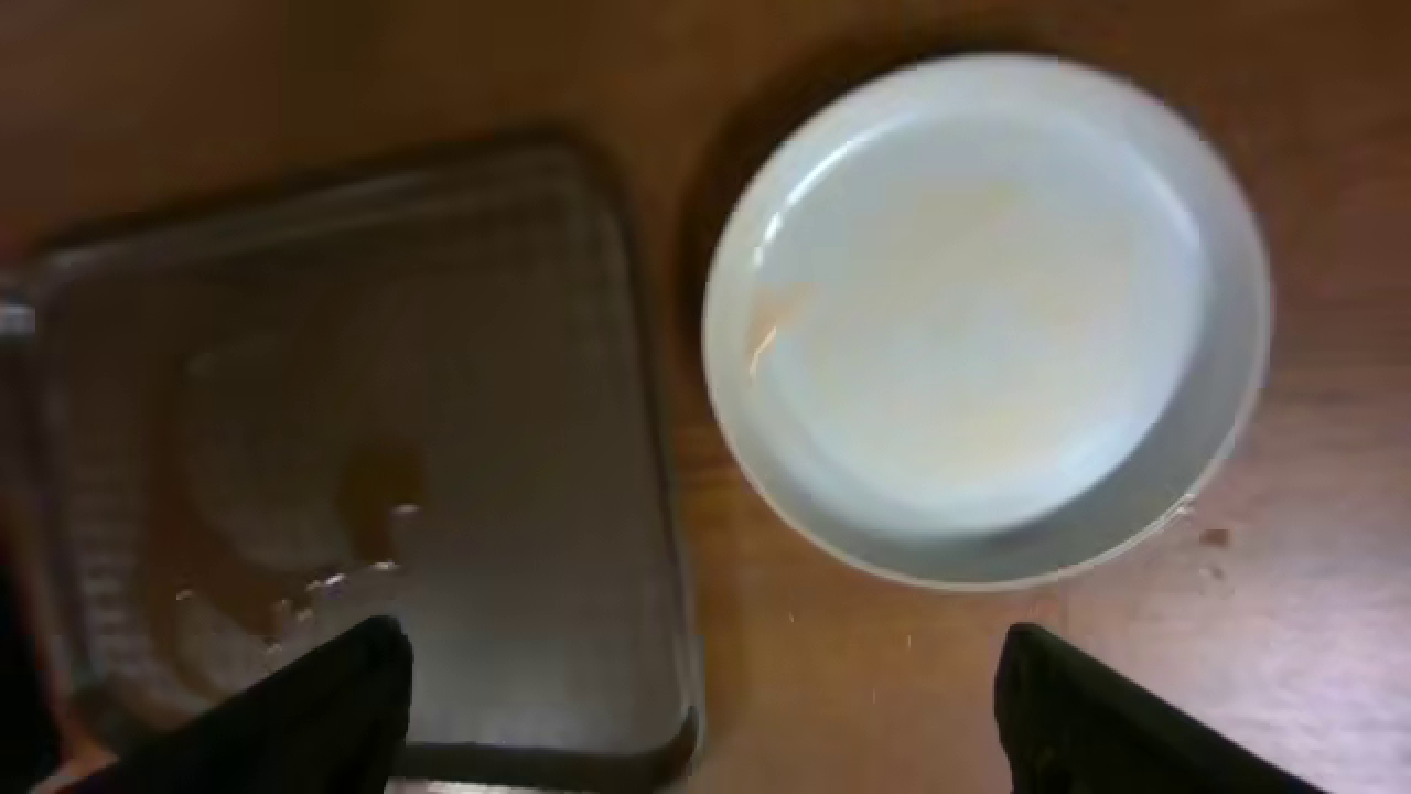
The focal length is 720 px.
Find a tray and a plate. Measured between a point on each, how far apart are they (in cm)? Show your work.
Tray: pixel (331, 331), depth ~ 36.4 cm
Plate: pixel (986, 309), depth ~ 26.9 cm
Offset across the image ~ 29.6 cm
Depth offset = 36.4 - 26.9 = 9.5 cm
Straight-line distance = sqrt(offset across the image**2 + depth offset**2) = sqrt(29.6**2 + 9.5**2) = 31.1 cm
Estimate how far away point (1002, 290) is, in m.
0.27
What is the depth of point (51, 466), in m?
0.44
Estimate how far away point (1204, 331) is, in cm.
24.8
